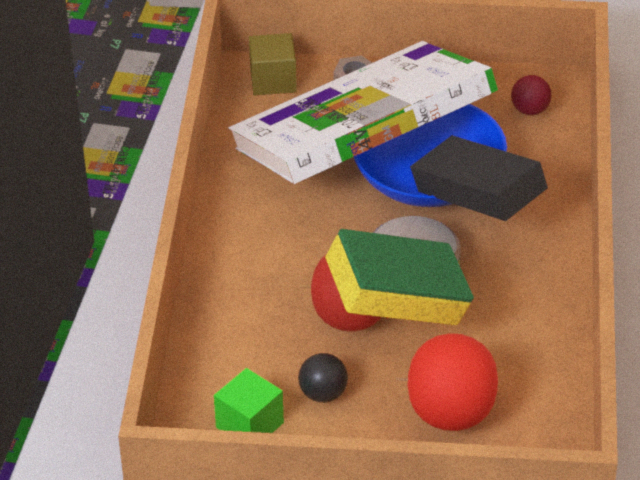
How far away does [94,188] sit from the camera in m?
3.293

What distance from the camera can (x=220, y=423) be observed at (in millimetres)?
1824

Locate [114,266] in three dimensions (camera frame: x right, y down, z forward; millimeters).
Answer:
(-189, 24, 1981)

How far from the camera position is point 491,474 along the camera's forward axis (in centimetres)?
172.6

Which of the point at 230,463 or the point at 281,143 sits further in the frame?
the point at 281,143

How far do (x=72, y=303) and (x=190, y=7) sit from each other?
0.711m

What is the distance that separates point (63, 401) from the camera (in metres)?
1.861

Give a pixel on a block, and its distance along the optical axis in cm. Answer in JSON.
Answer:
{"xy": [272, 64], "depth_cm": 212.4}

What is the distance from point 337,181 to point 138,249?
0.673 feet

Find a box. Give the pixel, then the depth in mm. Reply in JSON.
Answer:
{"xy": [479, 177], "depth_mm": 1926}

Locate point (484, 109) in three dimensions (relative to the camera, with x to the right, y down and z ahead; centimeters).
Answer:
(16.3, -12.9, 213.1)

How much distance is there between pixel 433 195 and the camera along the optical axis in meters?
1.978

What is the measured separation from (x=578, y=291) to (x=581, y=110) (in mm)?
254

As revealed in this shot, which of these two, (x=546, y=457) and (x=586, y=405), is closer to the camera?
(x=546, y=457)

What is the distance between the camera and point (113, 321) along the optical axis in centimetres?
193.0

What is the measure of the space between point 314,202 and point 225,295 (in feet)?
0.482

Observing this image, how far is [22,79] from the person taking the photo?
275.5 centimetres

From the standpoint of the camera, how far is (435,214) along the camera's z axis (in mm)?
2022

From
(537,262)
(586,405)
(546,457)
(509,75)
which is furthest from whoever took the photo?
(509,75)
